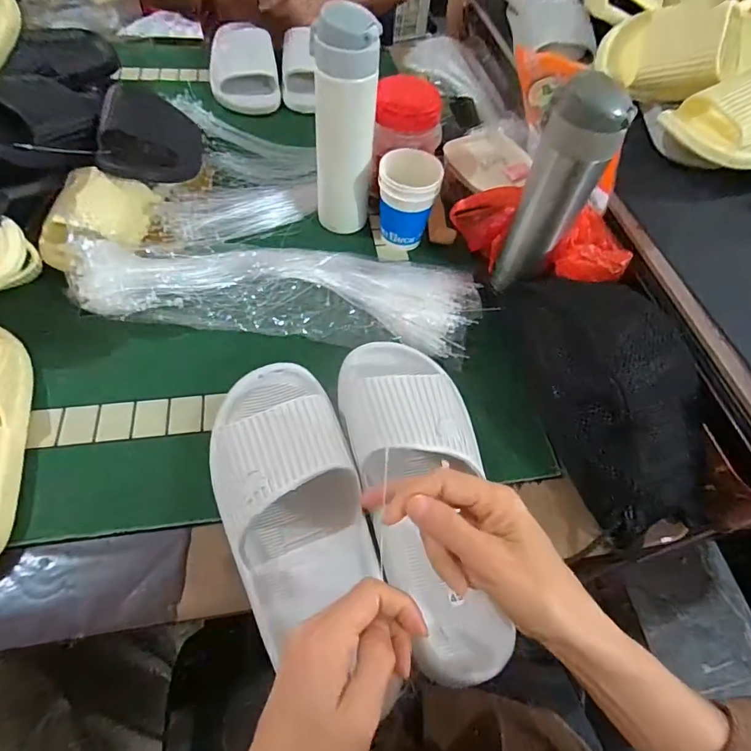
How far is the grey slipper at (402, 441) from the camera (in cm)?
37.2
